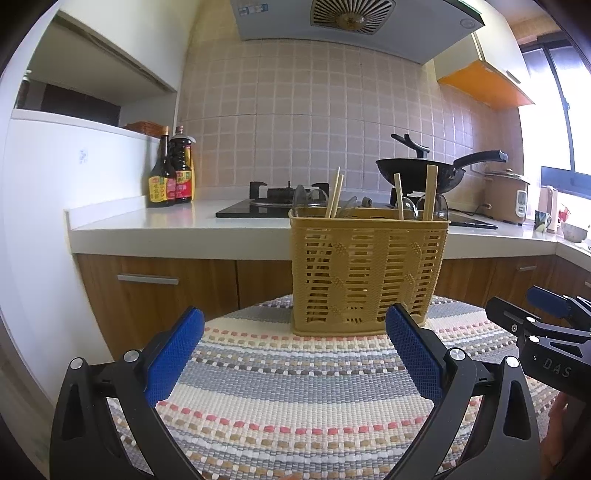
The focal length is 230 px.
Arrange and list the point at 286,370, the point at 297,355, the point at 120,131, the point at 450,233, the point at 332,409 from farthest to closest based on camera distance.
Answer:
the point at 120,131
the point at 450,233
the point at 297,355
the point at 286,370
the point at 332,409

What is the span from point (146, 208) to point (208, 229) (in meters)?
0.466

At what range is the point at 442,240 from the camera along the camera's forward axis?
0.224 m

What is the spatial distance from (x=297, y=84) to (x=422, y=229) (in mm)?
875

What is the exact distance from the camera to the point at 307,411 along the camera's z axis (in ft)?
0.519

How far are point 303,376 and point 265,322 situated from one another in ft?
0.347

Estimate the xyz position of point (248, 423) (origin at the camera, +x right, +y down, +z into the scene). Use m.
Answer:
(-0.039, 0.149, 0.144)

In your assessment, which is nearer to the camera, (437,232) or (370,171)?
(437,232)

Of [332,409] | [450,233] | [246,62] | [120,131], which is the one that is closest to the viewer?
[332,409]

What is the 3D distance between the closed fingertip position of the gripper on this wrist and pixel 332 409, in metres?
0.117

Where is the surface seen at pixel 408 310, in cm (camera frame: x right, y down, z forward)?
(14.3, 8.3, 25.4)

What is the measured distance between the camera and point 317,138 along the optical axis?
85.0 cm

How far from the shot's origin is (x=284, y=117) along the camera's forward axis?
81.8 centimetres

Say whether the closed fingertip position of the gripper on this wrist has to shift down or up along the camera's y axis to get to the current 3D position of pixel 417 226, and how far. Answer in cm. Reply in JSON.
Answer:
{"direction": "up", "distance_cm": 5.4}

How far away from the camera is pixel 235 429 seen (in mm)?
136

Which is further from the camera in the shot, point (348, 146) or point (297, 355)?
point (348, 146)

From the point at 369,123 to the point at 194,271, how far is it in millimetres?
890

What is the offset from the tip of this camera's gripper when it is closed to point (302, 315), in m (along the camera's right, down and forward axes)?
(0.008, 0.047, 0.127)

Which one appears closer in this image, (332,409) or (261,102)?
(332,409)

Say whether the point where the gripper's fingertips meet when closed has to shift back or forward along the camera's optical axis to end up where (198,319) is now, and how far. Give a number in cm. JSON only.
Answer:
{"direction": "back", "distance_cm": 2.3}

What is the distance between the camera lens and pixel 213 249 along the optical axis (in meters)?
0.330

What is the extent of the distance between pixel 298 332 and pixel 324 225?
0.136 meters

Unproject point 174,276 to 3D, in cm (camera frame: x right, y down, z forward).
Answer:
(-20.8, 5.5, 35.1)

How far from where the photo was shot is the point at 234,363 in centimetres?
21.3

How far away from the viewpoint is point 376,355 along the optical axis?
22.2 centimetres

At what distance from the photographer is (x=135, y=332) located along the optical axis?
386 millimetres

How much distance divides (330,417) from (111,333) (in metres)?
0.540
